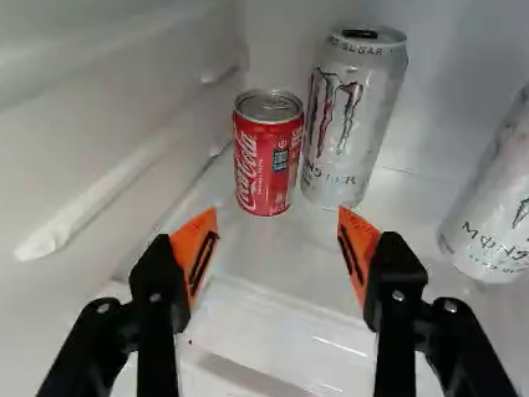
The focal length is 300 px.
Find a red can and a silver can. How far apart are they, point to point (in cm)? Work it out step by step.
Red can: at (269, 116), depth ≈ 21.3 cm
Silver can: at (360, 66), depth ≈ 19.5 cm
Offset in the image plane ≈ 6.7 cm
Depth offset = 21.3 − 19.5 = 1.8 cm
Total distance = √(offset in the image plane² + depth offset²) = √(6.7² + 1.8²) = 6.9 cm
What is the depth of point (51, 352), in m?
0.18
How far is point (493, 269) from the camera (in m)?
0.21
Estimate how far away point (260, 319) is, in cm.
36.6
